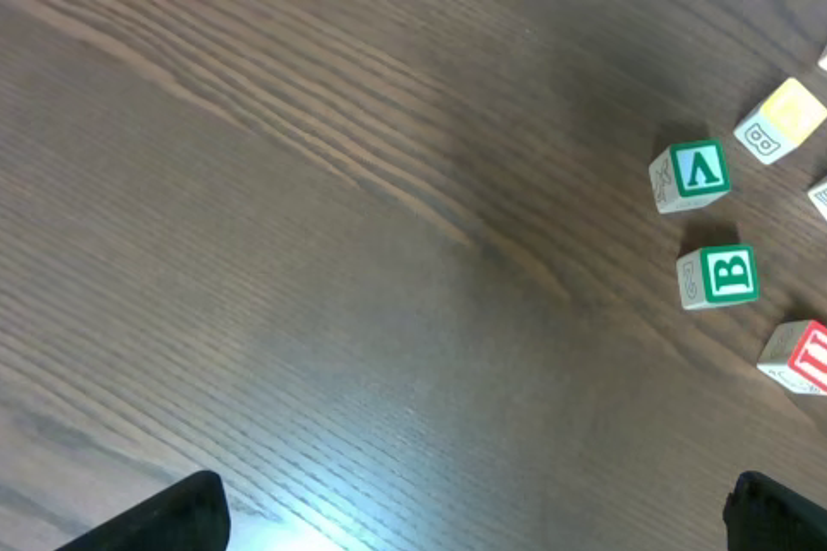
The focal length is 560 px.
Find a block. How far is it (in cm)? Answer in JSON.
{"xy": [790, 113], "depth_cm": 30.7}
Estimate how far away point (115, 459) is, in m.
0.30
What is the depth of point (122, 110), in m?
0.32
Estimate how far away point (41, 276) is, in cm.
30.5
